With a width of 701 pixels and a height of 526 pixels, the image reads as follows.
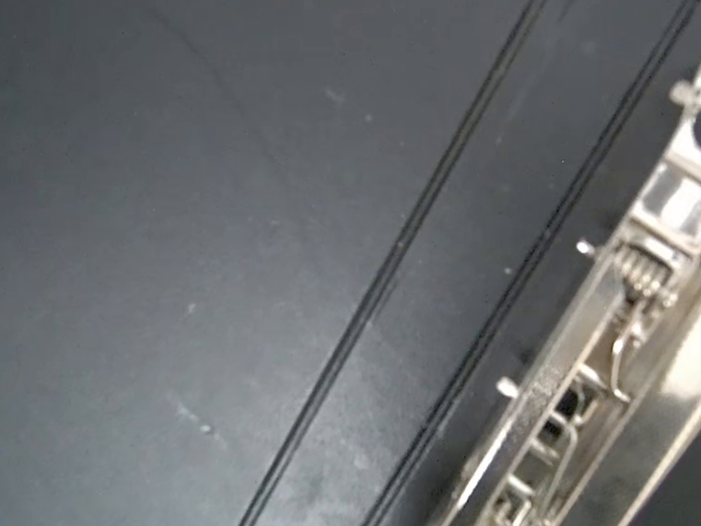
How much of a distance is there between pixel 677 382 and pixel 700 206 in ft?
0.084

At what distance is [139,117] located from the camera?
0.119 m

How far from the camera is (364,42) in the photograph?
0.105 meters

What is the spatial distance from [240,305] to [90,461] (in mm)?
47

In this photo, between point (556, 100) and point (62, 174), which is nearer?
point (556, 100)

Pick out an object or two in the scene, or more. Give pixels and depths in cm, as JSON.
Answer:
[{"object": "metal clip", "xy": [636, 356], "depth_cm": 9.5}]

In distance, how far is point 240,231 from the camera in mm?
117

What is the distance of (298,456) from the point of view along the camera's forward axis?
0.397 ft

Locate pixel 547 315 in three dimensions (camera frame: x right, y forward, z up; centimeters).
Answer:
(3.5, 10.5, -0.9)

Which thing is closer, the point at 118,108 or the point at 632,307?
the point at 632,307

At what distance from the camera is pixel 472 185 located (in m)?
0.104

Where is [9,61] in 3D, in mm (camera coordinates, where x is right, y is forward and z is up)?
(-62, 124, 35)

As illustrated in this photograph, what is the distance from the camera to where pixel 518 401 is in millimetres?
103

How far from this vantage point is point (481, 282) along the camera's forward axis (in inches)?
4.20

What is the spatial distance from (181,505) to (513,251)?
82 millimetres

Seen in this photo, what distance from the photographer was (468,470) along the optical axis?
10.9cm

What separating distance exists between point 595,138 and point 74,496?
0.402 feet
